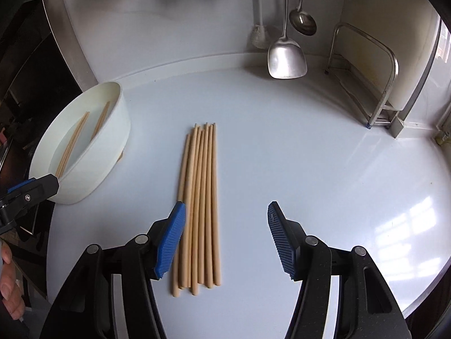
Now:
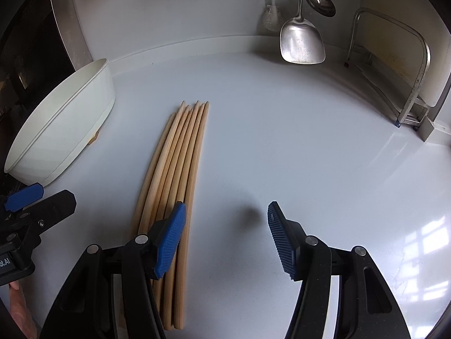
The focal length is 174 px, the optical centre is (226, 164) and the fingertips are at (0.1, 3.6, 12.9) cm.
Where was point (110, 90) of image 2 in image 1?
[128, 113]
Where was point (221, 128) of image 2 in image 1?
[228, 145]
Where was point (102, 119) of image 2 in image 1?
[126, 139]
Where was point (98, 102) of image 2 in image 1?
[122, 125]
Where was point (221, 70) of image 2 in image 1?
[220, 89]
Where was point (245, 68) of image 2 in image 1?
[239, 87]
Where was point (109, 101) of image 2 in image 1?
[128, 121]
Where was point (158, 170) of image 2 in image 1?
[188, 185]
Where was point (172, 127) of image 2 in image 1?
[191, 146]
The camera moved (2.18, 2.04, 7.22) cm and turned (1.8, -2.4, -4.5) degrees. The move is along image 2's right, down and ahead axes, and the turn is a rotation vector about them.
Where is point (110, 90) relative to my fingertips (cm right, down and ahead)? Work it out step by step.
Same point in image 1: (128, 113)
Lens distortion: too large to triangulate
Depth ≈ 21.7 cm
Right of the camera ≈ -18.8 cm
Down from the camera ≈ -12.0 cm
Offset = (right, down, depth) − fingertips = (-18.8, -12.0, 21.7) − (0.1, 3.6, 12.9) = (-18.9, -15.6, 8.8) cm
Between the fingers? no
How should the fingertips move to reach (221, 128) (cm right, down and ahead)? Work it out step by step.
Same point in image 1: (228, 145)
Lens distortion: small
Without the rotation = (228, 145) rotated by (-1.8, 2.4, 4.5) degrees = (237, 151)
Shift in y = 151 − 128 = 23 px
Pixels from centre = 151 − 164 = -13 px
Depth = (focal length × move down − pixels from centre × move ahead) / shift = (174 × 2.04 − (-13) × 7.22) / 23 = (354.96 − (-93.86)) / 23 = 448.82 / 23 = 19.5 cm
Right of the camera = (x − centre x) × depth / focal length = (221 − 226) × 19.5 / 174 = -0.6 cm
Down from the camera = (y − centre y) × depth / focal length = (128 − 164) × 19.5 / 174 = -4.0 cm
Offset = (right, down, depth) − fingertips = (-0.6, -4.0, 19.5) − (0.1, 3.6, 12.9) = (-0.7, -7.6, 6.6) cm
Between the fingers? no
